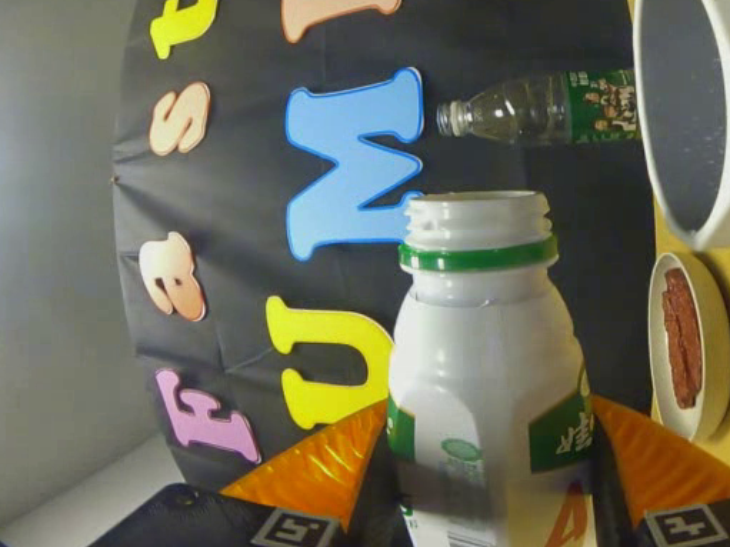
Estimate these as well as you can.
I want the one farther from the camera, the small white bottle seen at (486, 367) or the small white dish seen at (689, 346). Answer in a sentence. It would be the small white dish.
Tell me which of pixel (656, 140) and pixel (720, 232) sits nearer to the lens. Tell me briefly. Should be pixel (720, 232).
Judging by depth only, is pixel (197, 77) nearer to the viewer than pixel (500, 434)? No.
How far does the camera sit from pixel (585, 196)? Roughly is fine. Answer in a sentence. It's about 61 cm away.
